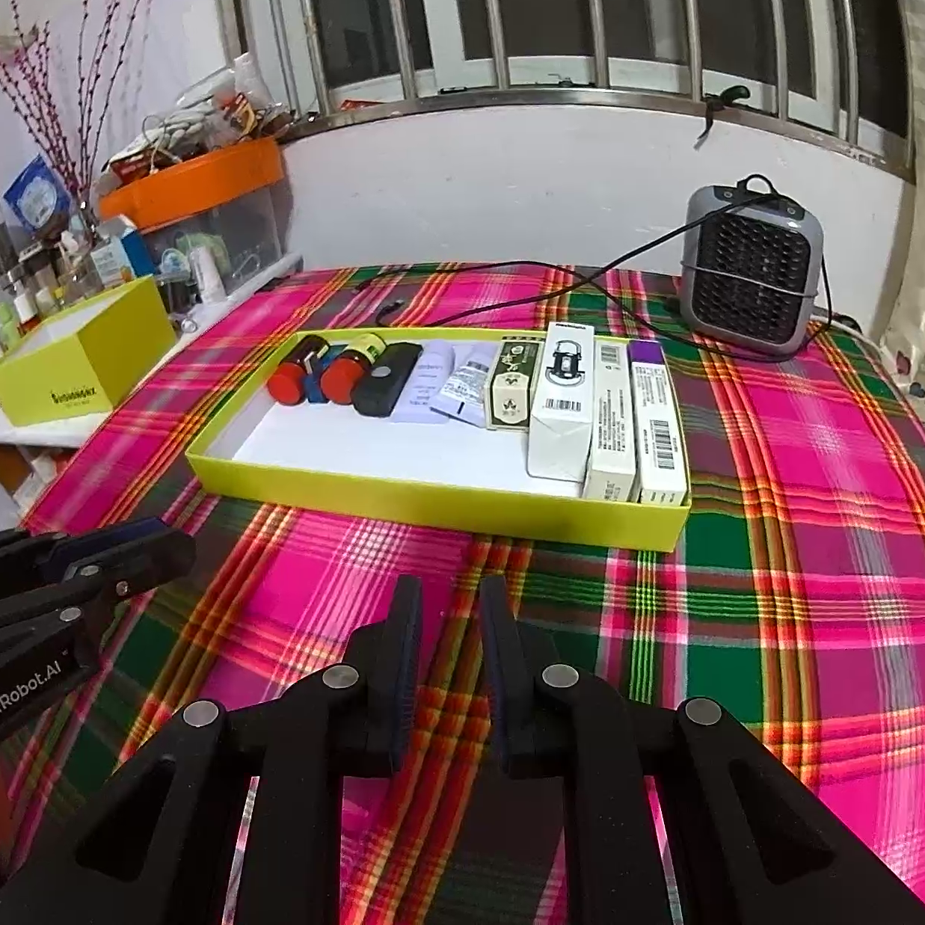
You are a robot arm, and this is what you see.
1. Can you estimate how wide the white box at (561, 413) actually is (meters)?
0.03 meters, roughly.
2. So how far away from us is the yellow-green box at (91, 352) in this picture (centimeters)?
It's 35 centimeters away.
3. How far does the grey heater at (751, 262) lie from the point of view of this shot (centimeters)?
The camera is 28 centimeters from the grey heater at (751, 262).
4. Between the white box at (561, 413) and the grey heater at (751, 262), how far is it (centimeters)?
The distance is about 24 centimeters.
